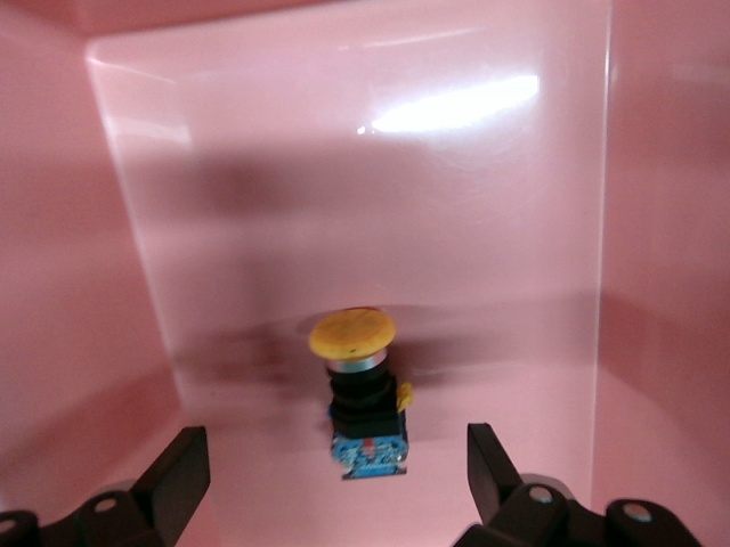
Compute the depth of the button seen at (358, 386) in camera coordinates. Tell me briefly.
I'd say 19.5cm.

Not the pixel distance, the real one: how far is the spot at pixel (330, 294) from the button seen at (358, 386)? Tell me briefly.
Best guess: 4.6cm.

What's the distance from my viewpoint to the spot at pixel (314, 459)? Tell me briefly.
Roughly 24.5cm.

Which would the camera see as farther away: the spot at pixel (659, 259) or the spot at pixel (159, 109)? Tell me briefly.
The spot at pixel (159, 109) lies farther out.

